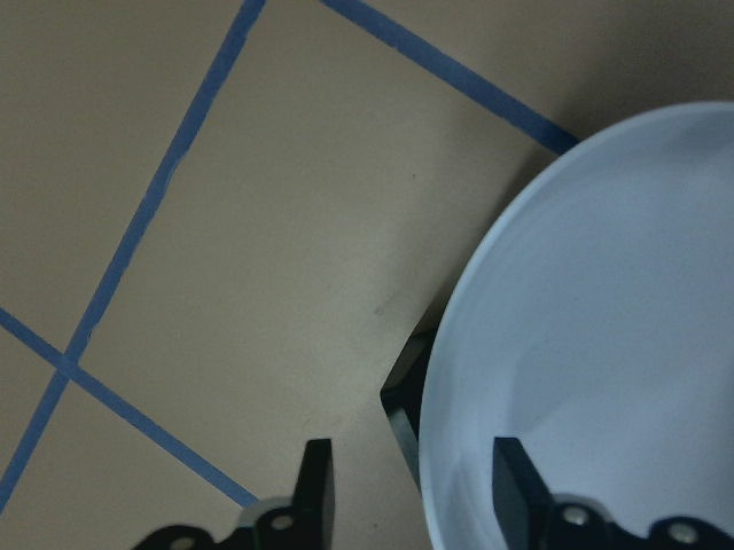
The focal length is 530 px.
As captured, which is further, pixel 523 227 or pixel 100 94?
pixel 100 94

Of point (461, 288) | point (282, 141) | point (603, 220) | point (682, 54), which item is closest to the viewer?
point (461, 288)

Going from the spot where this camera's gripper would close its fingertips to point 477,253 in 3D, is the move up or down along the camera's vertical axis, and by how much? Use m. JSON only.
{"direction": "up", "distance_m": 0.064}

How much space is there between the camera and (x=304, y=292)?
0.840 feet

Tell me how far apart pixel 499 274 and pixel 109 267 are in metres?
0.202

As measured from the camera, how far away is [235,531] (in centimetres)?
11.2

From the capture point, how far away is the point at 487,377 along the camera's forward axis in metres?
0.195

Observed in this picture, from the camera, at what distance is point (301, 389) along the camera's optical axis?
0.865 feet

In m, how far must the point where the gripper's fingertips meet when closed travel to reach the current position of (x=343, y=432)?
0.107

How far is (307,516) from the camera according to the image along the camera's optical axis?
0.115 meters

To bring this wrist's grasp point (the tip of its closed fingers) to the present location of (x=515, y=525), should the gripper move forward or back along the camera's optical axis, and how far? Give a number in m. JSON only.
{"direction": "back", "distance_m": 0.032}

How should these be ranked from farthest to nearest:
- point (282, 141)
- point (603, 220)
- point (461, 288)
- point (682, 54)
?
point (282, 141) → point (682, 54) → point (603, 220) → point (461, 288)

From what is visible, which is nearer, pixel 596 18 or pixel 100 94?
pixel 596 18

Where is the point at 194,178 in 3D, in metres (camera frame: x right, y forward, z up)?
(-0.085, 0.259, 0.048)

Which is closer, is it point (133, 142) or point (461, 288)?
point (461, 288)

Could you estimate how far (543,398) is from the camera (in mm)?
206

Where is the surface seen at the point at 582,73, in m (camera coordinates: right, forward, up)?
(0.087, 0.217, 0.083)

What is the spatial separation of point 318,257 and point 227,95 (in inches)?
3.42

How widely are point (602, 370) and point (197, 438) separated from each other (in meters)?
0.201

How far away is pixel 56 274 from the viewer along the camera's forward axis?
28.3cm

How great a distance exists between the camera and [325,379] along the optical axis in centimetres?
26.0

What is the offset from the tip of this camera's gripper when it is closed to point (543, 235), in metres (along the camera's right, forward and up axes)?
(0.048, 0.025, 0.072)

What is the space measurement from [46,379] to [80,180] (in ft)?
0.372

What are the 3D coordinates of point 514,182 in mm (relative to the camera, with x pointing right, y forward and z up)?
(62, 230, 41)

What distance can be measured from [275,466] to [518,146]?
195mm

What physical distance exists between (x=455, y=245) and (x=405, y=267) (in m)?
0.025

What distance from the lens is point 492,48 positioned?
0.223m
